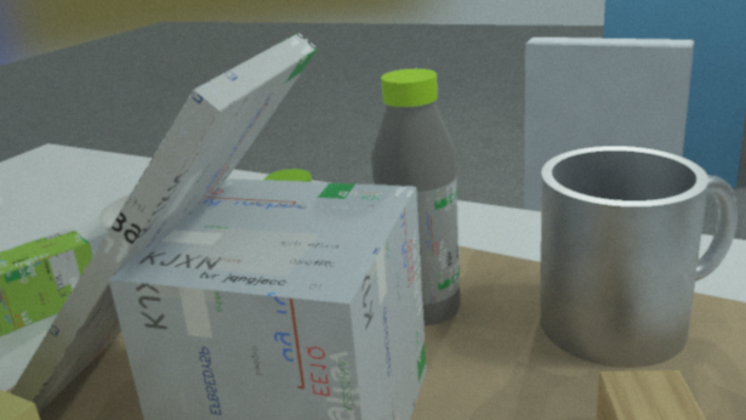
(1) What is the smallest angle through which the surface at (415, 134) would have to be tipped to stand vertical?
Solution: Roughly 21 degrees.
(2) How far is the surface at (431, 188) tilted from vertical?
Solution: Roughly 1 degree.
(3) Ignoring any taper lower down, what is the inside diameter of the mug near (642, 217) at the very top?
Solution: Roughly 7.0 centimetres.
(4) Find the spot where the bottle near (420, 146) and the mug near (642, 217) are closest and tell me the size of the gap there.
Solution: Roughly 4.7 centimetres.
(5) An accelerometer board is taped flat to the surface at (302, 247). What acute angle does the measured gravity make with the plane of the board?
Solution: Roughly 90 degrees.
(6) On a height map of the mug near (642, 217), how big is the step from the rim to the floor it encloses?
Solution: Roughly 8.5 centimetres.
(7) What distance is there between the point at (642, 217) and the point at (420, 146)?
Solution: Roughly 11.5 centimetres.
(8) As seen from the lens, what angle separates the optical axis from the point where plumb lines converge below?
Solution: Roughly 65 degrees.
